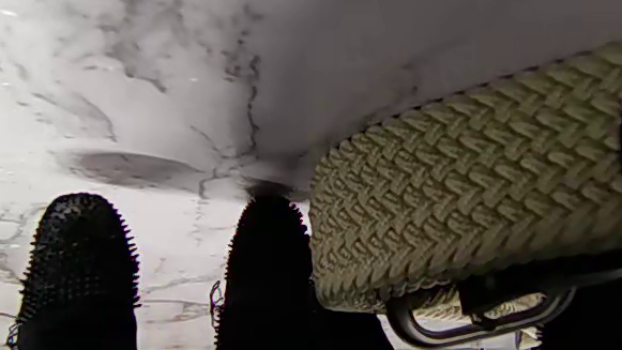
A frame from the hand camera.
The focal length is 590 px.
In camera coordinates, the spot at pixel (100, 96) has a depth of 10.6cm.
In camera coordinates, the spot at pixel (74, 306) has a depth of 12.3cm.
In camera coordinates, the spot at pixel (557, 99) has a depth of 9.2cm.
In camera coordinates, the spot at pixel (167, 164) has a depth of 13.7cm.
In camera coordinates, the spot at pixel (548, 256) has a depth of 9.0cm.
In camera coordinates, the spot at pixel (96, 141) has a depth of 12.5cm.
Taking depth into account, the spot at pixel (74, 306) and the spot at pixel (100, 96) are 4.3cm apart.
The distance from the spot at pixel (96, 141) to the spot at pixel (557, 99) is 8.9cm.
